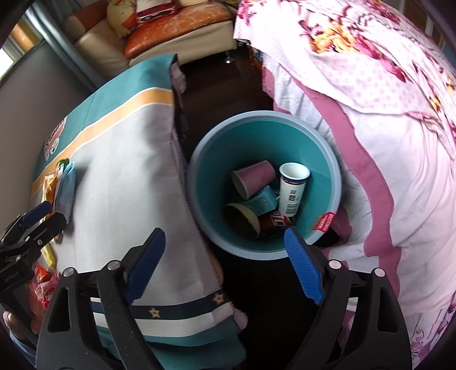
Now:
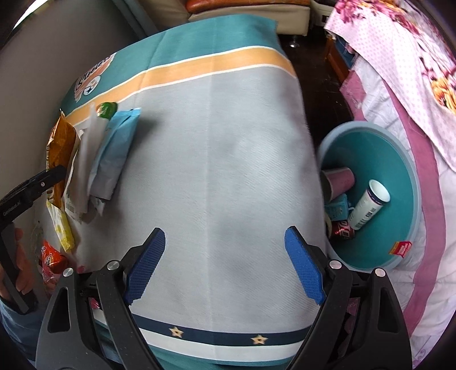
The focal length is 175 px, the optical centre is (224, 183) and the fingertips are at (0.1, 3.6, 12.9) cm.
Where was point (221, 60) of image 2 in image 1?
[120, 111]
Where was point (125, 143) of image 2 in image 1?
[70, 185]
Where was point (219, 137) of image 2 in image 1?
[113, 169]
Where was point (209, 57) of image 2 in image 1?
[114, 111]
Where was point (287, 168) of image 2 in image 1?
[144, 177]
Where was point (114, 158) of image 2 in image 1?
[66, 196]
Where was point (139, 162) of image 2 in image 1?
[79, 196]
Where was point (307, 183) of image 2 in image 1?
[161, 184]
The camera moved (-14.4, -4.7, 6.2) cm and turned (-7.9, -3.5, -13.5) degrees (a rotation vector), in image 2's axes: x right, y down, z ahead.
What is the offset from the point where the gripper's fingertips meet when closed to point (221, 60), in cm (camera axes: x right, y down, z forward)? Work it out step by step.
In image 1: (120, 111)
Lens distortion: too large to triangulate
Depth: about 20.6 cm
Right of the camera: about -0.4 cm
Down from the camera: about -17.7 cm
From the fingertips = (right, down, depth) - fingertips = (-0.4, -17.7, 20.6) - (0.1, 3.6, 12.9) = (-0.5, -21.3, 7.7) cm
Between the fingers? no
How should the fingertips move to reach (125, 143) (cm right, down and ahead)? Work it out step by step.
In image 1: (70, 185)
Lens distortion: too large to triangulate
Depth: about 18.4 cm
Right of the camera: about -12.1 cm
Down from the camera: about -4.9 cm
From the fingertips = (right, down, depth) - fingertips = (-12.1, -4.9, 18.4) - (0.1, 3.6, 12.9) = (-12.2, -8.5, 5.5) cm
Between the fingers? no
